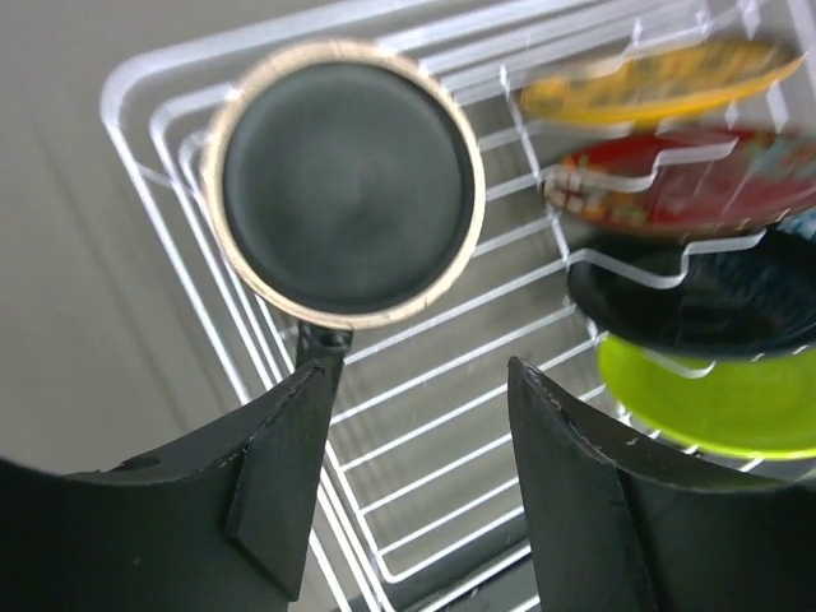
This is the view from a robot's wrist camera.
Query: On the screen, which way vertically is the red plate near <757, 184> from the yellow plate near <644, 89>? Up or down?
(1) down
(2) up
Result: 1
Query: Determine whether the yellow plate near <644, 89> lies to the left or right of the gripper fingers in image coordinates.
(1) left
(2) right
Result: 2
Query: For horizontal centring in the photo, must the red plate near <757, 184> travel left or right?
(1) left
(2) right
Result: 1
